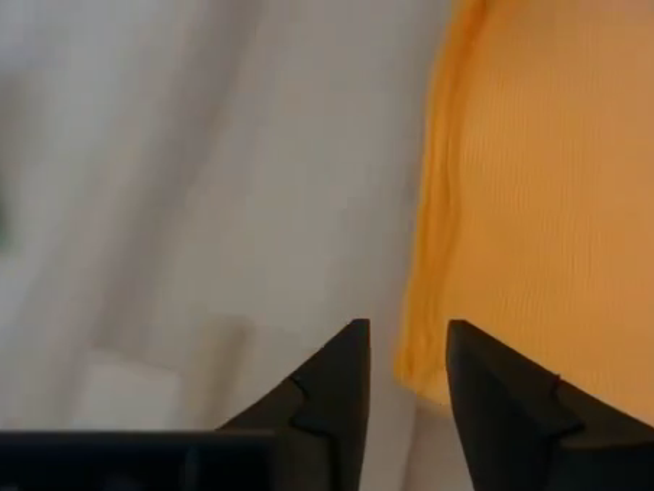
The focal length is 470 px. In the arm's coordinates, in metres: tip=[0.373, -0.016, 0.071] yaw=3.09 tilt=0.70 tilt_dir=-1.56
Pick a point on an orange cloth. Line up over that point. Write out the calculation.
Orange cloth: pixel (617, 233)
Spot straight below the gripper: (412, 380)
Gap right in the picture ≈ 0.084 m
Gap up in the picture ≈ 0.056 m
Picture right, in the arm's axes = (cos(yaw), sin(yaw)) = (cos(3.09), sin(3.09)) = (-0.999, 0.052)
Picture up, in the arm's axes = (-sin(yaw), cos(yaw)) = (-0.052, -0.999)
Move = gap right × picture right + gap up × picture up = 0.084 × (-0.999, 0.052) + 0.056 × (-0.052, -0.999) = (-0.087, -0.052) m
Target = tip + move = (0.373, -0.016) + (-0.087, -0.052) = (0.286, -0.068) m
Distance to move = √((-0.087)² + (-0.052)²) = 0.101 m
Already lined up (within 0.02 m)? 0.101 ≥ 0.02, so no
